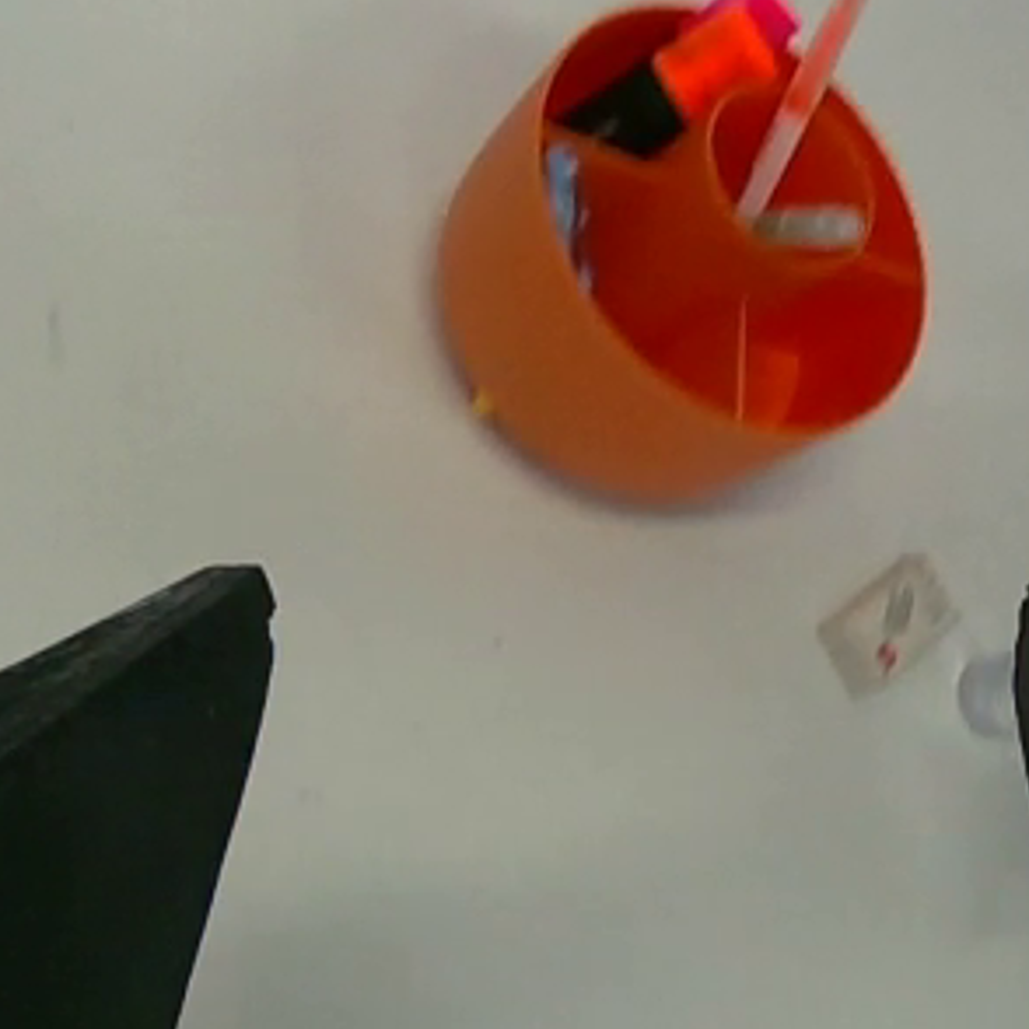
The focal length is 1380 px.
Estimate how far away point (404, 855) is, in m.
0.402
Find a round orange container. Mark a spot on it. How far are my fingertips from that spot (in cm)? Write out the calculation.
Where the fingertips would meet: at (633, 607), depth ≈ 14.9 cm
Round orange container: at (715, 351), depth ≈ 42.3 cm
Forward = object depth - fingertip depth = 42.3 - 14.9 = 27.4 cm
Right of the fingertips ≈ 1.4 cm
Down from the fingertips ≈ -4.8 cm
Straight-line distance = √(forward² + right² + down²) = √(27.4² + 1.4² + (-4.8)²) = 27.9 cm
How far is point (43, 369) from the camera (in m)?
0.390
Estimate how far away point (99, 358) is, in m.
0.400
